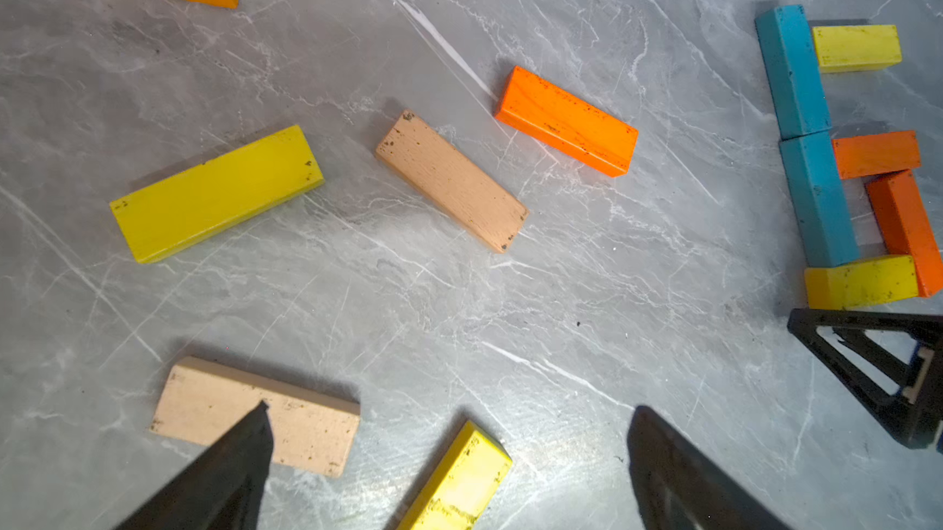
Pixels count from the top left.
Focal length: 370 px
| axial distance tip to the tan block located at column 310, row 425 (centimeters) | 5.4 |
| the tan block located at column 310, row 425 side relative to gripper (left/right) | left |
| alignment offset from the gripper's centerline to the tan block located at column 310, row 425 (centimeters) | left by 6.9, down by 7.5 |
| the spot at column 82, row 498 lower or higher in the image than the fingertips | lower |
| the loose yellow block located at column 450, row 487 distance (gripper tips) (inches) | 4.8 |
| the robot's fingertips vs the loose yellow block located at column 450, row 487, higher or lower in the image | higher |
